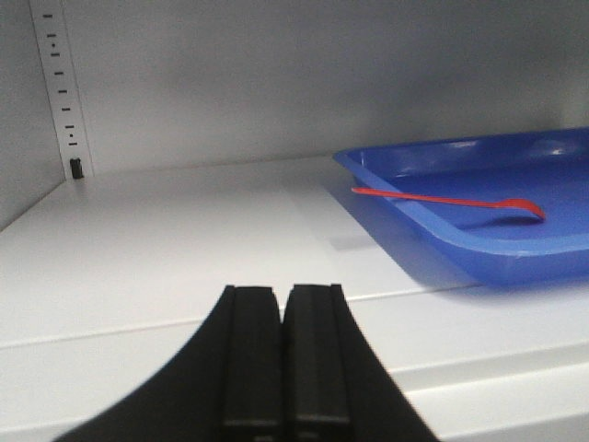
The surface at <341, 227> and the surface at <379, 32>: distance in cm? Return JSON.
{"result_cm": 32.1}
Please tell me whether the surface at <455, 334> or the surface at <341, 227> is farther from the camera. Return JSON.
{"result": "surface at <341, 227>"}
Where along the depth axis is the surface at <288, 26>, counting from the camera in cm? Return JSON.
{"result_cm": 52.6}
